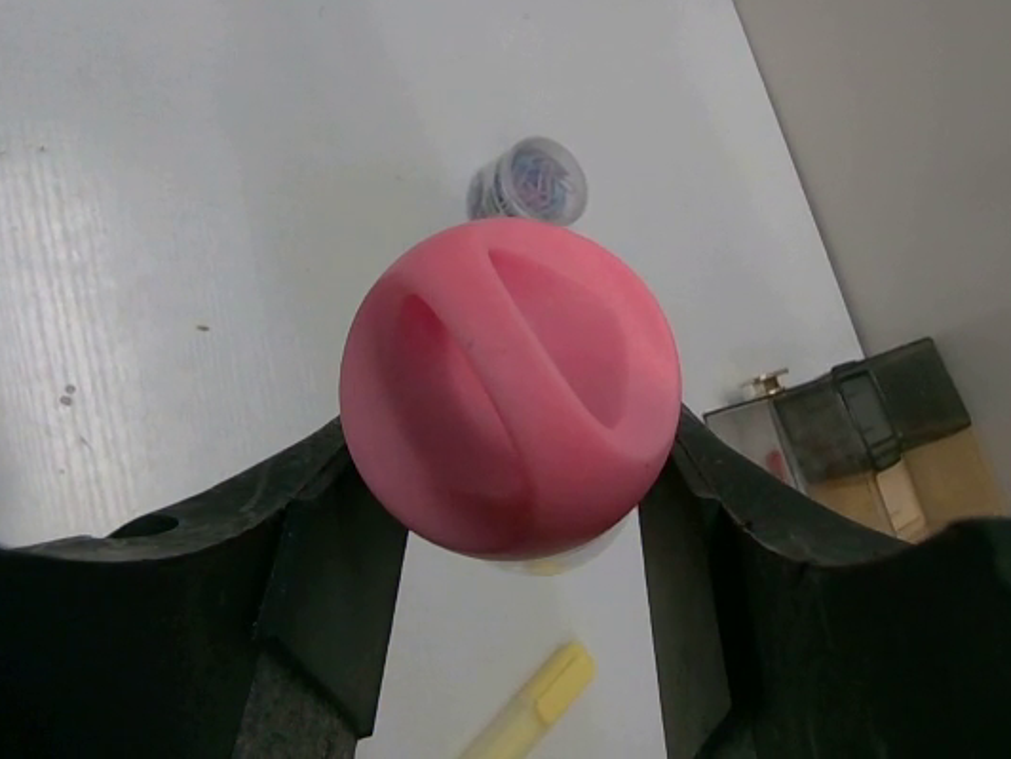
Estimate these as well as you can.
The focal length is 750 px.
Operator: gripper aperture needed for the pink stubby rounded plastic cylinder?
Robot: 0.040 m.
Operator: Compare the depth of the yellow marker and the pink stubby rounded plastic cylinder. Which is farther?
Robot: The yellow marker.
